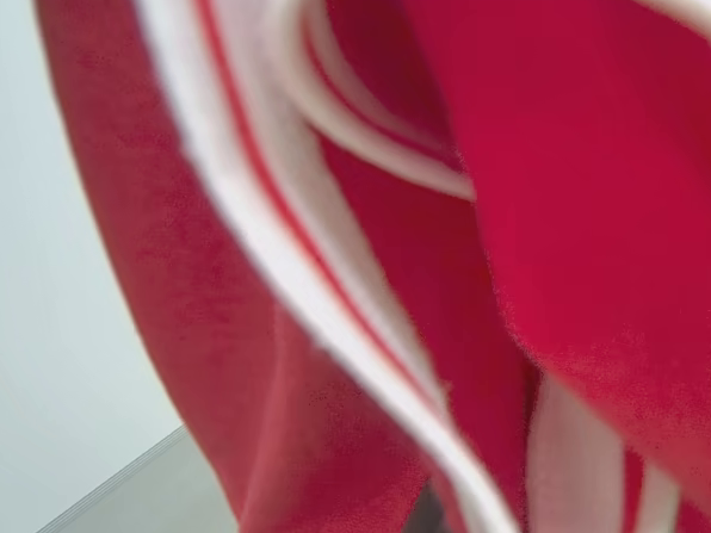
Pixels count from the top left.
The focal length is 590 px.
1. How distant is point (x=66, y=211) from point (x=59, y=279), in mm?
68 millimeters
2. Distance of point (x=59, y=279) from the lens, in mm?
665 millimeters
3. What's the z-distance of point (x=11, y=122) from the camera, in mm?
619 millimeters
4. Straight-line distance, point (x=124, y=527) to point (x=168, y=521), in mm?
54 millimeters
